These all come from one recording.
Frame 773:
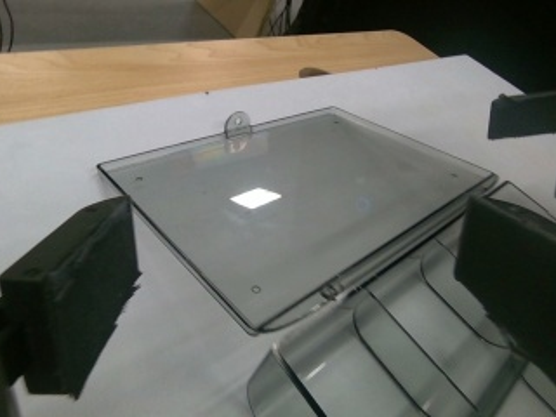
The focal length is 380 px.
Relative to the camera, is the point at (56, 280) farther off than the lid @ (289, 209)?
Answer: Nope.
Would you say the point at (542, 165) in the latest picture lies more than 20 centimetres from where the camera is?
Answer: Yep.
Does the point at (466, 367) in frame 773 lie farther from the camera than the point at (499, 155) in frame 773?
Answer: Nope.
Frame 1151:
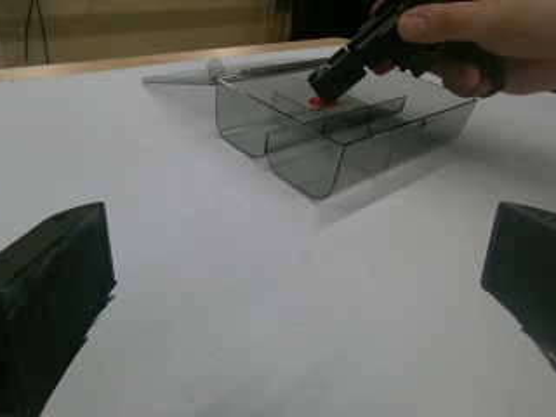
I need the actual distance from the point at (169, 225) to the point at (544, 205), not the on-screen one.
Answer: About 26.8 centimetres.
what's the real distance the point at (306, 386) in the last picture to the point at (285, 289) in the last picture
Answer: About 4.9 centimetres.
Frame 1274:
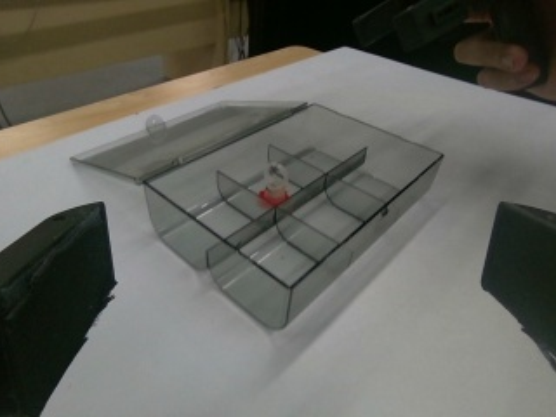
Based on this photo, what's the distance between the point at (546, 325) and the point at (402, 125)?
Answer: About 36.7 centimetres.
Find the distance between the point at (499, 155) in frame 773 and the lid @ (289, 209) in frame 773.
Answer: About 22.9 centimetres.
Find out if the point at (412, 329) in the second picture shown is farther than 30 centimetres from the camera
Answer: Nope.
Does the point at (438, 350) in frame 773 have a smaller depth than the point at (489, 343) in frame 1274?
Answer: Yep.
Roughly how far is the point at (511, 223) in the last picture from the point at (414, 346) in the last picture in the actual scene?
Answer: About 14.3 centimetres.
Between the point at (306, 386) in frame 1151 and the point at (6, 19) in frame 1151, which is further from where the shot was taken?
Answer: The point at (6, 19) in frame 1151.
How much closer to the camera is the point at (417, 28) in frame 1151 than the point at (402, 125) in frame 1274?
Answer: 17.3 centimetres.
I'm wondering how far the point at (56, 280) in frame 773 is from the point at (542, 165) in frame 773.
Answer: About 40.1 centimetres.
